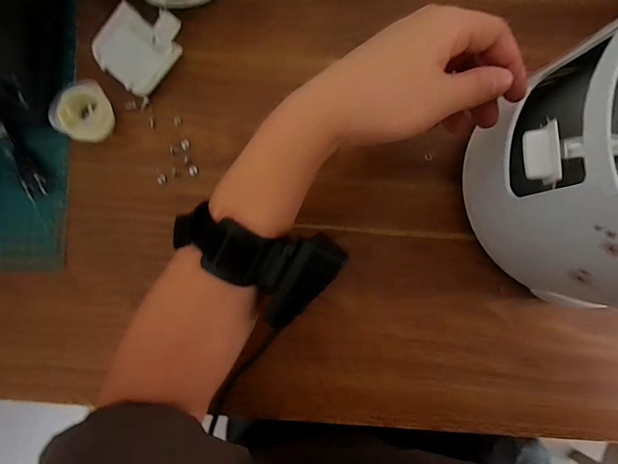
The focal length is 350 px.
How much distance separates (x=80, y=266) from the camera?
322 mm

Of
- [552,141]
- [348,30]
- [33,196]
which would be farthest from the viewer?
[348,30]

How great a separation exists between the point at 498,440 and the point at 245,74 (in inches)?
18.52

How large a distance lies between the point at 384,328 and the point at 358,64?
225 mm

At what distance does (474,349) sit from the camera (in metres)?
0.315

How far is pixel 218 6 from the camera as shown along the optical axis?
354mm

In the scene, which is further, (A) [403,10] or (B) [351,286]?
(A) [403,10]

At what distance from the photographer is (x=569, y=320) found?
31.1 cm

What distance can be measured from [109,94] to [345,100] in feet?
0.847

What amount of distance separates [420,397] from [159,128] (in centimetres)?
34.6

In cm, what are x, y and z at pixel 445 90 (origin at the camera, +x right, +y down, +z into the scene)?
(7.9, -8.1, 20.9)

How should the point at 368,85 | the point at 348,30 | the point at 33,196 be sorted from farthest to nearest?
the point at 348,30 → the point at 33,196 → the point at 368,85

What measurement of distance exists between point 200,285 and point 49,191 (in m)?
0.212

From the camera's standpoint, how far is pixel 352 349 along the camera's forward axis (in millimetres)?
318

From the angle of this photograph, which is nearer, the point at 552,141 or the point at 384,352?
the point at 552,141

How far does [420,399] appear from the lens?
12.33 inches

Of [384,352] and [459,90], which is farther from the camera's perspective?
[384,352]

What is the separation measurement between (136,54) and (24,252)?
8.33 inches

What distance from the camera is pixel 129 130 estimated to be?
327 mm

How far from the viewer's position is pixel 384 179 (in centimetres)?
33.4

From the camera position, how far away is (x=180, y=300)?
219 mm

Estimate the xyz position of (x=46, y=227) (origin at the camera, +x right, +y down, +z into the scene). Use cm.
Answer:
(-24.1, -0.4, 31.0)

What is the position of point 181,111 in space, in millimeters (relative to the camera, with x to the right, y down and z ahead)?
(-123, -116, 336)
